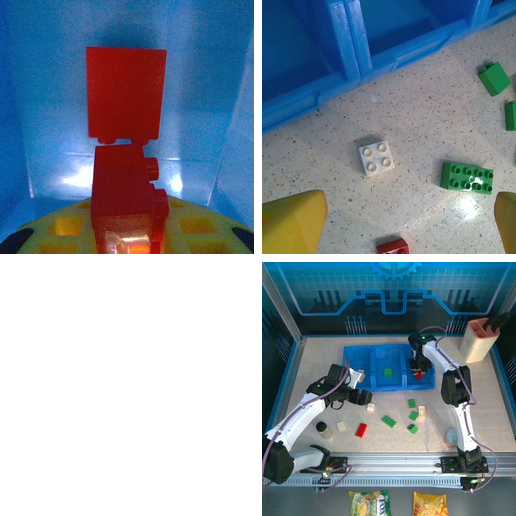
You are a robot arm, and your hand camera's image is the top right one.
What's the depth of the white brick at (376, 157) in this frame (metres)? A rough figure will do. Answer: roughly 0.22 m
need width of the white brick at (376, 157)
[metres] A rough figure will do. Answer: roughly 0.03 m
